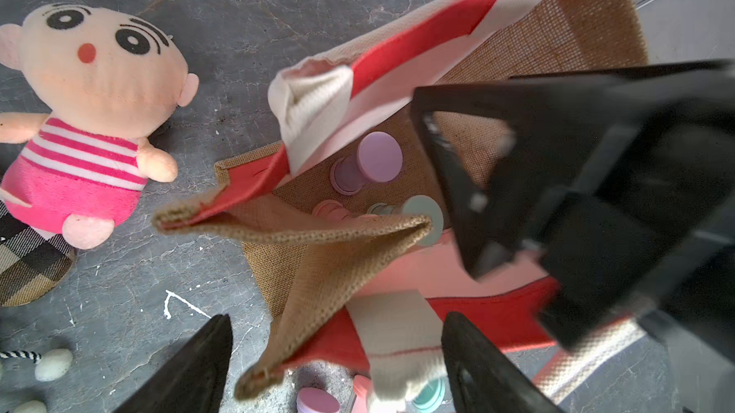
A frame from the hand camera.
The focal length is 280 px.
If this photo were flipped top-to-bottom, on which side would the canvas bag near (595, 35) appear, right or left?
right
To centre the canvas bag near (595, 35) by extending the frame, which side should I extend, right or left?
right
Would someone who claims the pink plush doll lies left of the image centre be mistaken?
no
